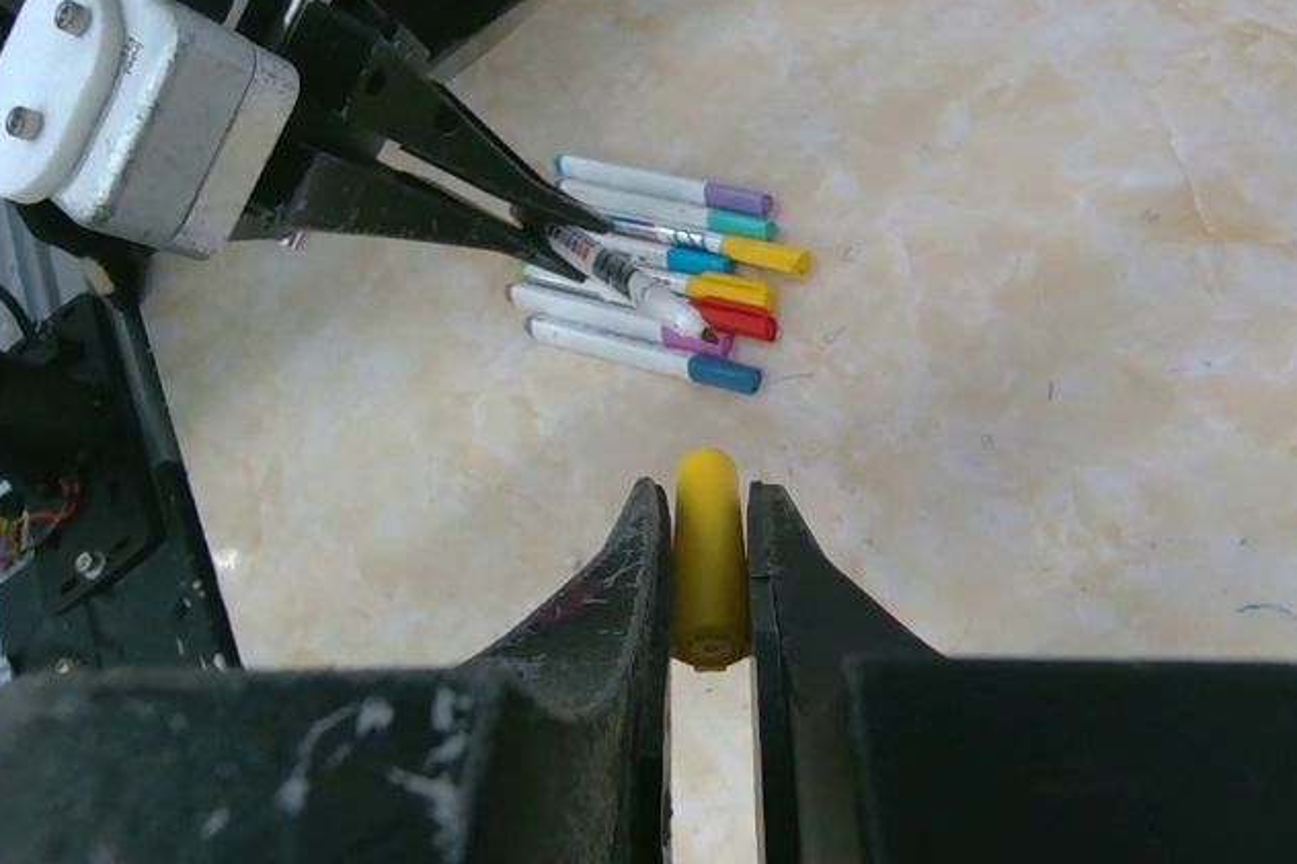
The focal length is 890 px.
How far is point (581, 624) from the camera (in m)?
0.086
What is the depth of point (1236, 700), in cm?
3.4
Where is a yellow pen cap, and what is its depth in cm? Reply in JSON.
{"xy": [723, 288], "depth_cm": 39.2}
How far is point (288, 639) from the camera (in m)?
0.408
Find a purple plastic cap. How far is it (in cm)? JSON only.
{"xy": [729, 198], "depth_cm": 41.0}
